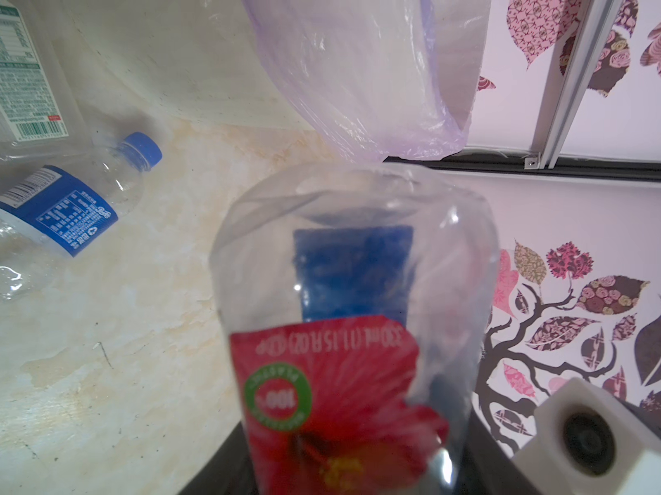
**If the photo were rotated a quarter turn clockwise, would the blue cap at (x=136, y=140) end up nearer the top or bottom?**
Top.

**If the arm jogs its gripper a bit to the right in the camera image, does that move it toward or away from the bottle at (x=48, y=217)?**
Away from.

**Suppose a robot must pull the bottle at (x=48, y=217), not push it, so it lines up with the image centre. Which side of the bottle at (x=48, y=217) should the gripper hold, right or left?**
Right.

